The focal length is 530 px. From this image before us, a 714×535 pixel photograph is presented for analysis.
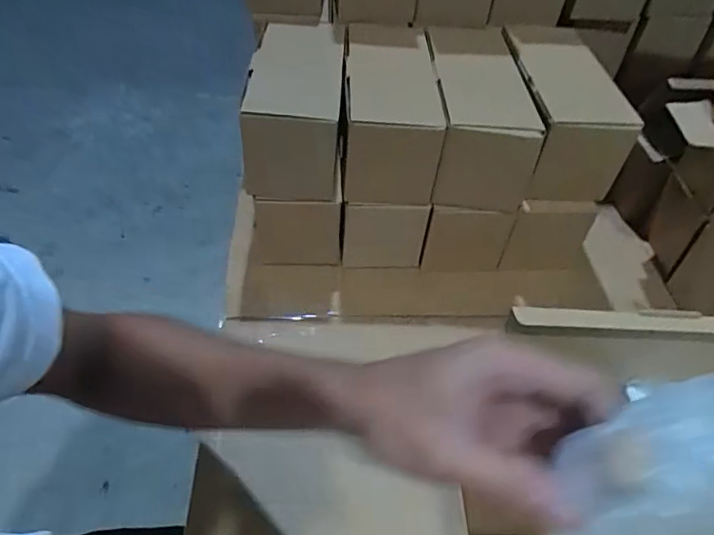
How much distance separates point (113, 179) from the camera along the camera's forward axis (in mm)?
1876

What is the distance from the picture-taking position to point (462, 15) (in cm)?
81.2

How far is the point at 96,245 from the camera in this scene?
5.780 ft

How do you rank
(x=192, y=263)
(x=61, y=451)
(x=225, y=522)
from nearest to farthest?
(x=225, y=522)
(x=61, y=451)
(x=192, y=263)

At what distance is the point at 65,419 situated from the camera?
1.680 feet

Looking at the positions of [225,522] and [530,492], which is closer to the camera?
[530,492]

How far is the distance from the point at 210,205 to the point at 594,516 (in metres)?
1.72

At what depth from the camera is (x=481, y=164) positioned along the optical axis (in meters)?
0.53

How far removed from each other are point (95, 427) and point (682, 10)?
0.88 m

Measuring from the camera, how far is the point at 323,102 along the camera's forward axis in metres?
0.65

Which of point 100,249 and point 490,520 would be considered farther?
point 100,249

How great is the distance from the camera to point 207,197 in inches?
71.16

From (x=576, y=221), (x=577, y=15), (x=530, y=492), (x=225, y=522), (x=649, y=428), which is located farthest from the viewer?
(x=577, y=15)

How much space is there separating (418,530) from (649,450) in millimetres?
258

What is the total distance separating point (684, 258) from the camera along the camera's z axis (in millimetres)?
603

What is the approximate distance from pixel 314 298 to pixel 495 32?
1.302 feet

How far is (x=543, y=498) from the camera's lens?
0.730 feet

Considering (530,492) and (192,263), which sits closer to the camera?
(530,492)

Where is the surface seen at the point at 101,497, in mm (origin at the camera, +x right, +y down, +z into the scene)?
(-247, 224, 513)

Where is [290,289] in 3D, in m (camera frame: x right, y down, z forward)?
(-0.080, 0.026, 0.637)

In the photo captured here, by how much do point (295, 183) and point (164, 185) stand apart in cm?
150.9

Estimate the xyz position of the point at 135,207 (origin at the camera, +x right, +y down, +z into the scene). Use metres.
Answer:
(-0.759, -0.206, 1.812)

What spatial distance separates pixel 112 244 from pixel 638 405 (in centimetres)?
181.3
